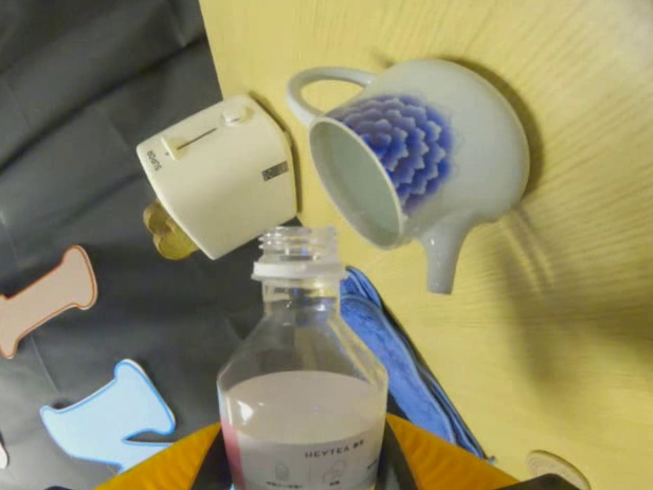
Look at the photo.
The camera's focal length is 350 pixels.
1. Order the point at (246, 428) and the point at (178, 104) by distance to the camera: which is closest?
point at (246, 428)
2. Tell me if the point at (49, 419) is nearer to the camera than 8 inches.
no
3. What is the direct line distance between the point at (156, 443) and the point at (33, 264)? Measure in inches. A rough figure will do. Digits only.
16
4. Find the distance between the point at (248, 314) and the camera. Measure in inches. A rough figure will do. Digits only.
21
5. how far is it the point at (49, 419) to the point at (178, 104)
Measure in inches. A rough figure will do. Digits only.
29
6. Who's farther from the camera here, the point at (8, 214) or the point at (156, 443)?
point at (156, 443)
